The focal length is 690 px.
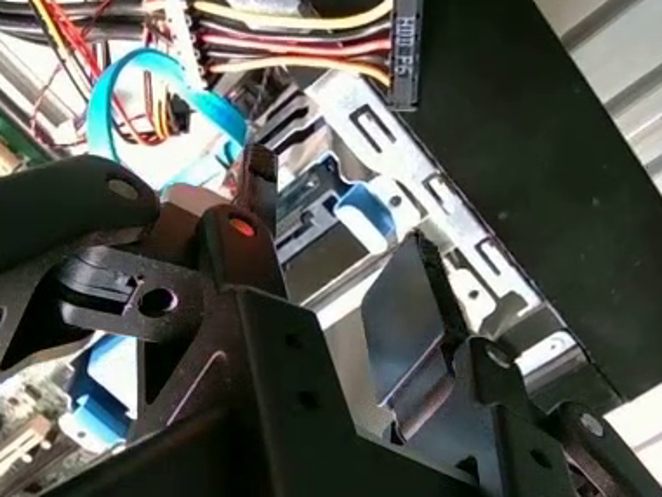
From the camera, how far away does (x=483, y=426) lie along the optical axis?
10.2cm

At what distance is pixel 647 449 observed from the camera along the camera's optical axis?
431 mm

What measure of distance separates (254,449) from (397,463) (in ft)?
0.075

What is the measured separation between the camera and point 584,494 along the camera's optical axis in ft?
0.369

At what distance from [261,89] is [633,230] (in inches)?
6.67

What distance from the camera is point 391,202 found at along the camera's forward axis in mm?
180

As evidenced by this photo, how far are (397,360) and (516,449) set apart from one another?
0.044m

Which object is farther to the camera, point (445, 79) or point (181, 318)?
point (445, 79)

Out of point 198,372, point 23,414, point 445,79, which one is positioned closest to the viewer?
point 198,372

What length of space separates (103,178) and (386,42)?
63 millimetres

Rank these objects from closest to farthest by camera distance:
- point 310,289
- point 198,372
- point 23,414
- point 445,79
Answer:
point 198,372 < point 445,79 < point 310,289 < point 23,414

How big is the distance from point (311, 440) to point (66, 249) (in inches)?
1.70

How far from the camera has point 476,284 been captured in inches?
7.52

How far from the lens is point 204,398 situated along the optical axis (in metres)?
0.090

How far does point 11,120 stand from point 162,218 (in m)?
0.244

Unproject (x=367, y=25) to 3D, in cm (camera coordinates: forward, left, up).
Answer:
(13.8, -0.7, 4.4)

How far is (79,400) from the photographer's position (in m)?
0.206

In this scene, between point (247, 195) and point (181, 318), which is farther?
point (247, 195)

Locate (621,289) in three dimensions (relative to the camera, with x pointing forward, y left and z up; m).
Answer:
(0.175, -0.072, -0.010)

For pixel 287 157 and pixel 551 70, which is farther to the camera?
pixel 287 157

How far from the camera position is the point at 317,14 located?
0.472 feet

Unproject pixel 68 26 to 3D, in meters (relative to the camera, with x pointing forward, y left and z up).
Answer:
(0.238, 0.092, 0.078)

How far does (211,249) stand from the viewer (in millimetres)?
108
